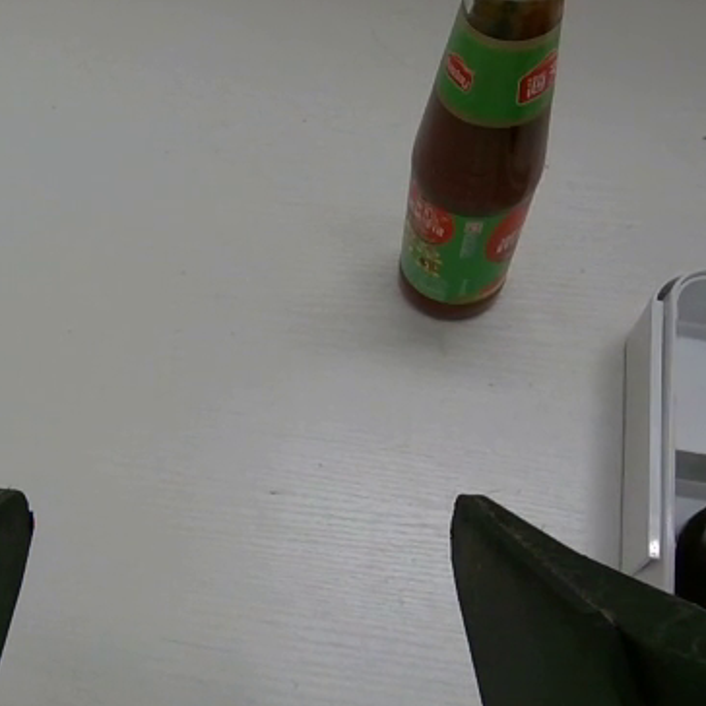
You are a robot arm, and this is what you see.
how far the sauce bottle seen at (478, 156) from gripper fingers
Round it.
roughly 20 cm
